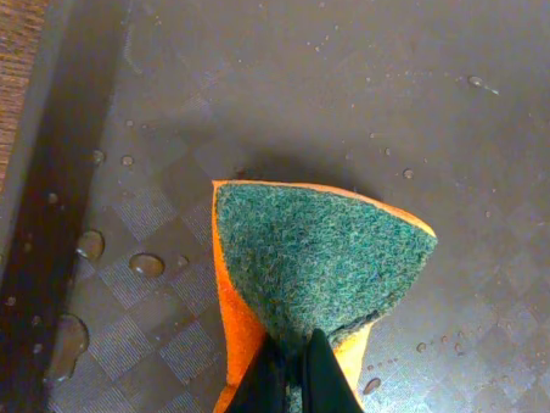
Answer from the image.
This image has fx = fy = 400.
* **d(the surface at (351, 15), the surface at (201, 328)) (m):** 0.111
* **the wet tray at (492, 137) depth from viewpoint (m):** 0.139
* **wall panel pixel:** Not in this picture
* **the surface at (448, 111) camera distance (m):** 0.137
